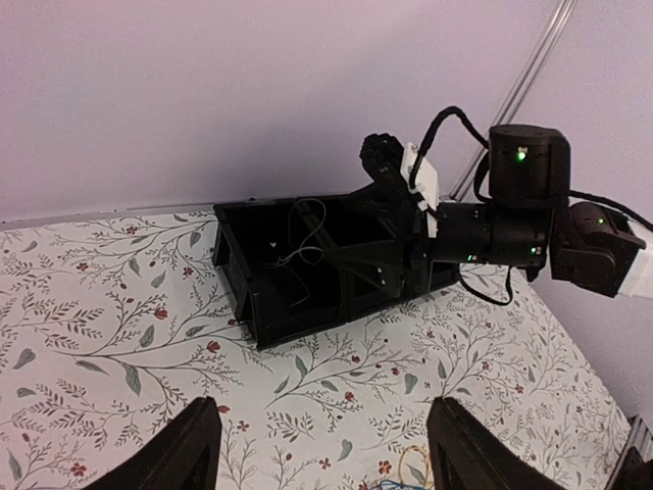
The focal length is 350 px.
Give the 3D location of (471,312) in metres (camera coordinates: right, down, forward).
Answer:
(0.255, 0.124, 0.552)

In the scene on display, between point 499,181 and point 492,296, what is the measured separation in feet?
1.380

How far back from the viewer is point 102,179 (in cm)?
43.0

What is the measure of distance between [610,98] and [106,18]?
0.872 metres

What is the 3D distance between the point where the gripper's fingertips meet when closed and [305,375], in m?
0.304

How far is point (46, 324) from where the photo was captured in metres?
0.299

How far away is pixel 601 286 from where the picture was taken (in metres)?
0.230

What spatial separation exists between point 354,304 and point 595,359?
614mm

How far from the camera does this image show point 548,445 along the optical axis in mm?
387

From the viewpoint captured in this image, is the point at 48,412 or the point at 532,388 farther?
the point at 532,388

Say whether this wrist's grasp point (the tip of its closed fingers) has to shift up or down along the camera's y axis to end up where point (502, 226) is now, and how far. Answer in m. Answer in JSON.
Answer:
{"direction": "up", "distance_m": 0.064}

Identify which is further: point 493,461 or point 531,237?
point 531,237

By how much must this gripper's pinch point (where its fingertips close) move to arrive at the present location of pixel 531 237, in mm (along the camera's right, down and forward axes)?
(178, -54, 169)

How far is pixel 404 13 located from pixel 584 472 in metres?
0.780

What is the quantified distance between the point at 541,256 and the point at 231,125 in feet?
1.402

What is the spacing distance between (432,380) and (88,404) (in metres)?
0.412

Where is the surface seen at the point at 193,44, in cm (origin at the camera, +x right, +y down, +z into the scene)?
(-16.0, -24.2, 36.3)

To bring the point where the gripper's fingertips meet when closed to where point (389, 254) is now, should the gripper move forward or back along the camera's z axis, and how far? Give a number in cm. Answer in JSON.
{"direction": "forward", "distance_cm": 19.0}

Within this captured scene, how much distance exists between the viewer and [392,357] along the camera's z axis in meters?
0.435

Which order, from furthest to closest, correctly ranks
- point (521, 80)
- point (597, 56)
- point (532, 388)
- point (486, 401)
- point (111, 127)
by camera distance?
point (521, 80), point (597, 56), point (532, 388), point (486, 401), point (111, 127)

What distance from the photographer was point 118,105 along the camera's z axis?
0.371 m

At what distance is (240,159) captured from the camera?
526 mm

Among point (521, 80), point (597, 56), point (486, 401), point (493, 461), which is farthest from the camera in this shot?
point (521, 80)

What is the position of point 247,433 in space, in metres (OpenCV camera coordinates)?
(-0.076, 0.194, 0.308)

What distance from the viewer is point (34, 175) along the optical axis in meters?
0.364

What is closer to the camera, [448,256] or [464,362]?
[448,256]

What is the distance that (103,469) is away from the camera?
22.7 centimetres
